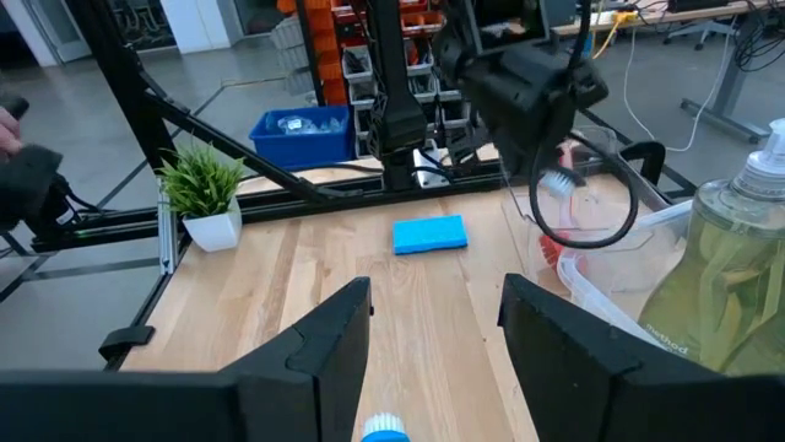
(1) how long is the light-blue sponge located at (429,233)
Solution: 103 millimetres.
(2) Quick one: depth of the light-blue sponge located at (429,233)?
Solution: 572 millimetres.
